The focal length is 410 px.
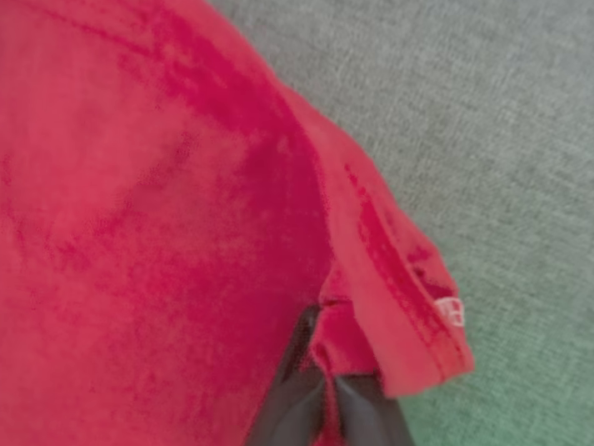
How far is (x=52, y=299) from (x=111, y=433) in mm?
34

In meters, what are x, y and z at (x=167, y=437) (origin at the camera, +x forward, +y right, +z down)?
(0.094, -0.030, 0.050)

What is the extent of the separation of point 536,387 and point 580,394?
1.1 centimetres

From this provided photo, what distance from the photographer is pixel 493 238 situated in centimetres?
9.2

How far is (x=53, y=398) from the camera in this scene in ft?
0.318

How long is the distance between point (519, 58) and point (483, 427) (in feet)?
0.282

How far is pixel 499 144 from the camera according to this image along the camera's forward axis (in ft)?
0.307

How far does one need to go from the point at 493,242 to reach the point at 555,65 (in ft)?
0.144

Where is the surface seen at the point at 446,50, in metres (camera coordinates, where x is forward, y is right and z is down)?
(0.095, 0.035, -0.040)

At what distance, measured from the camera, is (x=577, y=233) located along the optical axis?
3.61 inches

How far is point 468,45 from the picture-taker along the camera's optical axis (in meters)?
0.095

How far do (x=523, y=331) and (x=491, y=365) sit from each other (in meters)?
0.011

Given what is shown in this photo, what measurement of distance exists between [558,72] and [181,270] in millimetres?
98

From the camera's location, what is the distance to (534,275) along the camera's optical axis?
3.61 inches

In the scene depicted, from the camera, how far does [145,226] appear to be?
0.094 m

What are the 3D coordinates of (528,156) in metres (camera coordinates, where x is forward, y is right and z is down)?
(0.093, 0.053, -0.015)

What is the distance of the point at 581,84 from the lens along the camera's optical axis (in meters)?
0.094

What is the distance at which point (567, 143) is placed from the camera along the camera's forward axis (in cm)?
9.3
